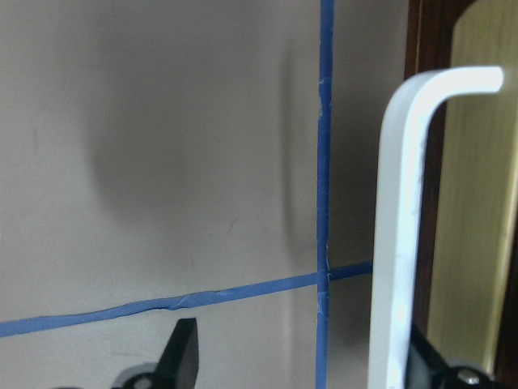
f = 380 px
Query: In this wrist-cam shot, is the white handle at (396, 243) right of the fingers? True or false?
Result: True.
